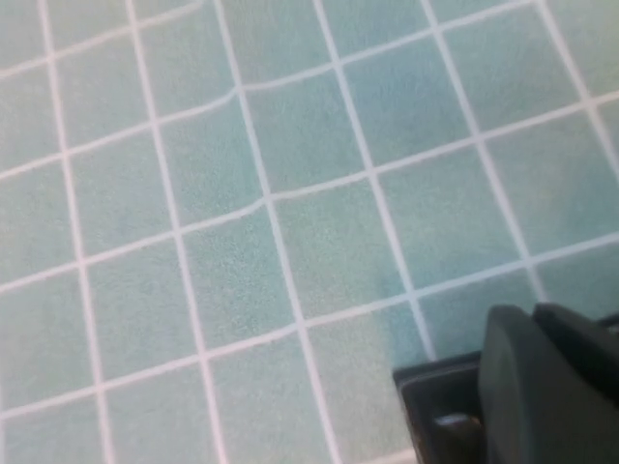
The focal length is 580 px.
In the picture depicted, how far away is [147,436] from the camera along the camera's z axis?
0.23m

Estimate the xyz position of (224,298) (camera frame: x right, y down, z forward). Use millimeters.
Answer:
(-35, 23, 247)

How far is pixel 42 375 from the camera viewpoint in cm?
25.1

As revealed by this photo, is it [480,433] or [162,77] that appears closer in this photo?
[480,433]

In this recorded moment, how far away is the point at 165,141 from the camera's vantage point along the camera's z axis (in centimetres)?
27.9

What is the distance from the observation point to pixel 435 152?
0.25 meters

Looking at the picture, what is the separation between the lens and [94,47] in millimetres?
303

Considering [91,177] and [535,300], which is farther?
[91,177]

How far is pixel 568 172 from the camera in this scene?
0.782ft

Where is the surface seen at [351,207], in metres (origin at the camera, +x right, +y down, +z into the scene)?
(0.019, -0.016, 0.250)

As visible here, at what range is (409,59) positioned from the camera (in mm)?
269

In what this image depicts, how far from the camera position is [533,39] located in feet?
0.86

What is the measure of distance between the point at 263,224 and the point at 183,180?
46 millimetres

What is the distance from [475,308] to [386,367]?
1.62 inches

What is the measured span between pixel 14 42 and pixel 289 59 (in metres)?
0.15

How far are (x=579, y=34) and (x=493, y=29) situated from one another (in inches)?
1.43

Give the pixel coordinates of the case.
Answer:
[426, 391]

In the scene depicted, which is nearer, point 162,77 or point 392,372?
point 392,372
